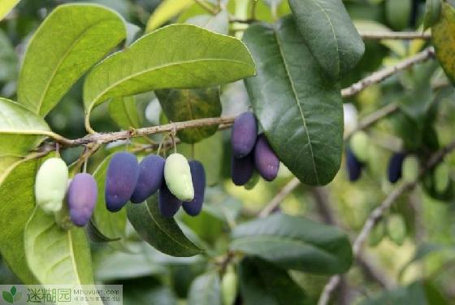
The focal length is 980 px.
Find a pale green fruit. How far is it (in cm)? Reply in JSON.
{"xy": [51, 185], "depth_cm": 32.9}
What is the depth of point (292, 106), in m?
0.379
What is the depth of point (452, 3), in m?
0.423
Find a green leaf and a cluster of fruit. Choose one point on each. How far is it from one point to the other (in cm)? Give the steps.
Green leaf: at (168, 63), depth ~ 36.8 cm
Cluster of fruit: at (251, 152), depth ~ 39.3 cm
Offset across the image ~ 4.6 cm
Depth offset = 39.3 - 36.8 = 2.5 cm
Straight-line distance = sqrt(offset across the image**2 + depth offset**2) = sqrt(4.6**2 + 2.5**2) = 5.2 cm
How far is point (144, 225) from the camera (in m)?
0.392
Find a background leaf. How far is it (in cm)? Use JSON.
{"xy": [296, 102], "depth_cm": 37.9}
